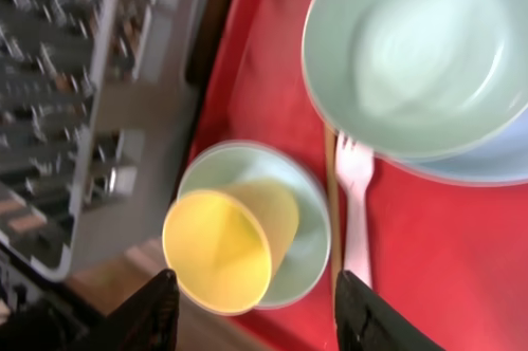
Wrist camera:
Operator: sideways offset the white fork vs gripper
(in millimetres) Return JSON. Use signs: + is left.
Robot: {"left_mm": -68}
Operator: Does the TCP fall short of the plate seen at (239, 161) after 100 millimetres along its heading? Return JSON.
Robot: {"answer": true}
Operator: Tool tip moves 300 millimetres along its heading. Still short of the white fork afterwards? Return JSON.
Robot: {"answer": false}
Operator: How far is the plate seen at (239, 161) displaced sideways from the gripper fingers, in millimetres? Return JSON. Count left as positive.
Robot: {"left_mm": 12}
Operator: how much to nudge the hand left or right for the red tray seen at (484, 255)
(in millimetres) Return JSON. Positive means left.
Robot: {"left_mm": -148}
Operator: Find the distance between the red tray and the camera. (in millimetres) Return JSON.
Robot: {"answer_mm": 221}
